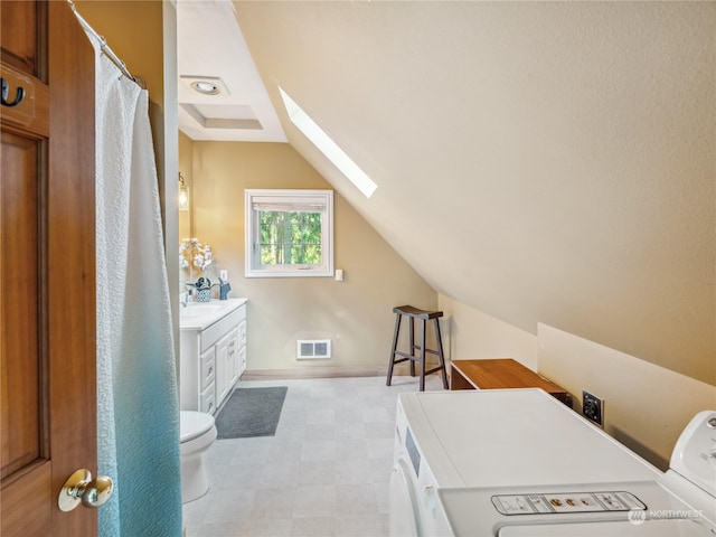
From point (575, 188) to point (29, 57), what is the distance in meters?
1.07

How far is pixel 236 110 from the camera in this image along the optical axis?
289 cm

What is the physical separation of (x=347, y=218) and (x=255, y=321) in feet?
4.80

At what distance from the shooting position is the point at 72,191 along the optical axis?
631mm

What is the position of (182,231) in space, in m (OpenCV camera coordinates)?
(-1.74, -0.37, 3.28)

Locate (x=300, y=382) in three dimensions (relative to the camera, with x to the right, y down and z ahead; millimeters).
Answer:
(-603, 1189, 3463)

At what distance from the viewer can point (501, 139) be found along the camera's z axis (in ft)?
2.60

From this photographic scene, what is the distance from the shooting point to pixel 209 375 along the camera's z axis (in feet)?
8.15

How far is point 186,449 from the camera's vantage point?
1666 mm

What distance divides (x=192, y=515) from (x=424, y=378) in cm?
211

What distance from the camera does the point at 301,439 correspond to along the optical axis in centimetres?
243

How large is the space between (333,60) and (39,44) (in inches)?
31.6

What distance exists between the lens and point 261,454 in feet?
7.38

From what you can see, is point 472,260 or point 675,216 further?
point 472,260

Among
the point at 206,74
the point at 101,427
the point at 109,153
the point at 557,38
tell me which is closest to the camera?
the point at 557,38

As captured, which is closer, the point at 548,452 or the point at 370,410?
the point at 548,452

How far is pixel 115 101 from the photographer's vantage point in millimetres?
1055

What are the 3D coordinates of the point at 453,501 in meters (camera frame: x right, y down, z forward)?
(0.21, 0.52, 0.73)

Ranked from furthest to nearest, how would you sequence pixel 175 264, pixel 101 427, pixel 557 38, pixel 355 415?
1. pixel 355 415
2. pixel 175 264
3. pixel 101 427
4. pixel 557 38

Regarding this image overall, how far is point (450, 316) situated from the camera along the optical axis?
338 cm

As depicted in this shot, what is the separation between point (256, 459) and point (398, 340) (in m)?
1.87

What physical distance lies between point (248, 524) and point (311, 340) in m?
1.96

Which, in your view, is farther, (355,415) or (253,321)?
(253,321)
